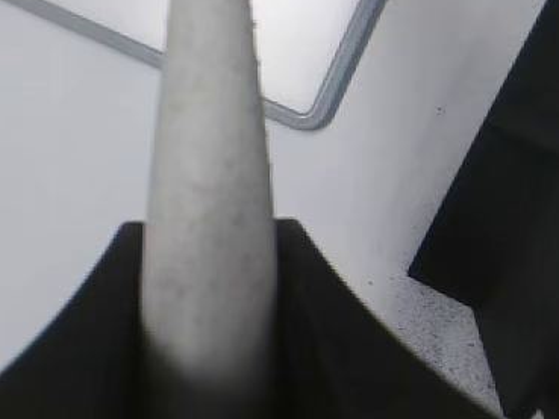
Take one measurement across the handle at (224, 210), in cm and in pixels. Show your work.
Actual span ≈ 1.7 cm
Edge pixels: (147, 210), (271, 210)
Apparent span = 271 - 147 = 124 px
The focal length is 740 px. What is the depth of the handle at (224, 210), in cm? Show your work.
Distance = focal length · actual span / apparent span = 740 · 1.7 / 124 = 10.1 cm
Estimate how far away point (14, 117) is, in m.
0.37
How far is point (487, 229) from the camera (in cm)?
31.5
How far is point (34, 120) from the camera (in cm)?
37.1
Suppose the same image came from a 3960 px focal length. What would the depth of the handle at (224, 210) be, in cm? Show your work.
Distance = focal length · actual span / apparent span = 3960 · 1.7 / 124 = 54.3 cm
